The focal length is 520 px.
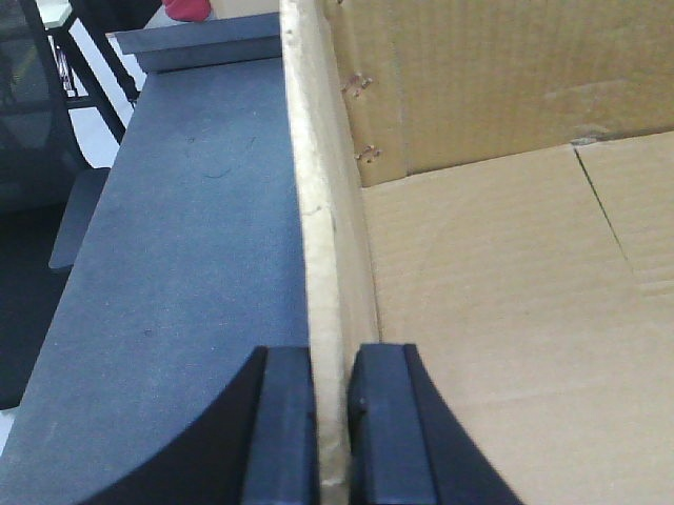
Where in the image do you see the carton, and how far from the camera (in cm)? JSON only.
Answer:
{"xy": [506, 296], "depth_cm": 29.9}

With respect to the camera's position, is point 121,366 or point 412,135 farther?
point 121,366

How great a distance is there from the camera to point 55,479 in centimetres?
45.0

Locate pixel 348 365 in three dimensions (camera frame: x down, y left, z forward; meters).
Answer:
(0.026, -0.005, 0.100)

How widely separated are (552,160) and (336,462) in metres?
0.298

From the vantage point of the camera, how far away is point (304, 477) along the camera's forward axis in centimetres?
7.4

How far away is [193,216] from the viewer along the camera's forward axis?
647mm

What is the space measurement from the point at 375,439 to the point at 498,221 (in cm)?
26.3

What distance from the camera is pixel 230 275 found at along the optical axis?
57.7 cm

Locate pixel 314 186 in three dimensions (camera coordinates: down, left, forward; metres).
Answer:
(-0.011, 0.002, 0.125)

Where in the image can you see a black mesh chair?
[32,126]

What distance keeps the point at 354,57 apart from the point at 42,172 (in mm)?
1173

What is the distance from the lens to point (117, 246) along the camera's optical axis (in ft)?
2.130

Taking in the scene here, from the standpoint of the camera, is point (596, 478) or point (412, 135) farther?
point (412, 135)

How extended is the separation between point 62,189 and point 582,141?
4.037ft

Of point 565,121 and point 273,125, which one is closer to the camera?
point 565,121

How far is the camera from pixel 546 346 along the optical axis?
282mm

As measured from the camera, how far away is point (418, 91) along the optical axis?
303 mm

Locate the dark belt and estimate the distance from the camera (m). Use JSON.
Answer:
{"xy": [201, 210], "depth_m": 0.651}

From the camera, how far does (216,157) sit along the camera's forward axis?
2.377 feet
